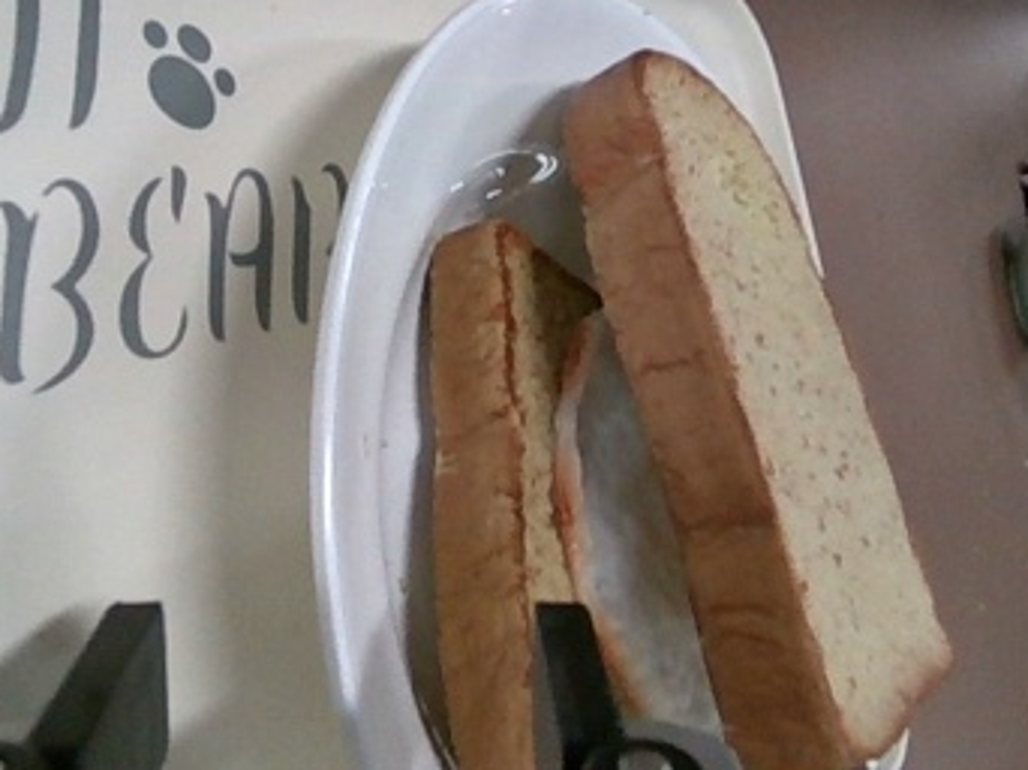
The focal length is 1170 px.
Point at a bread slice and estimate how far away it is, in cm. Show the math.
Position in the image: (503, 305)
Edge pixels: (434, 571), (566, 571)
Span in the image = 566 - 434 = 132 px
Actual span: about 2.3 cm
Depth = focal length * actual span / span in the image = 1170 * 2.3 / 132 = 20.4 cm
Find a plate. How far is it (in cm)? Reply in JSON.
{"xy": [467, 115], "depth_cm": 21.9}
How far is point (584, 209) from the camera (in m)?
0.22
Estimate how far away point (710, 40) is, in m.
0.40
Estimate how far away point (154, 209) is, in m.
0.19
